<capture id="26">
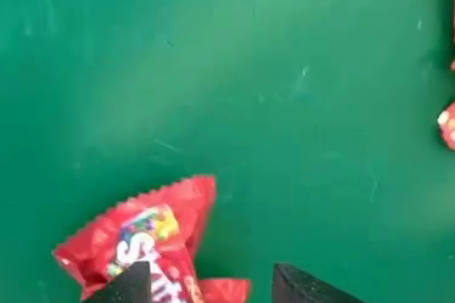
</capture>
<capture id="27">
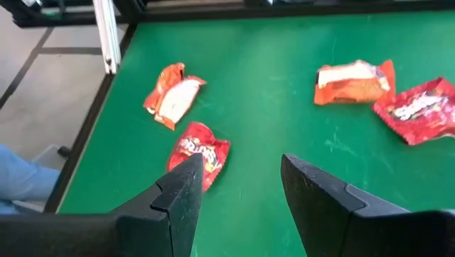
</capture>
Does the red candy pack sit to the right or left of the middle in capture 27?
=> right
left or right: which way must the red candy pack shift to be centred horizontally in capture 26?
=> right
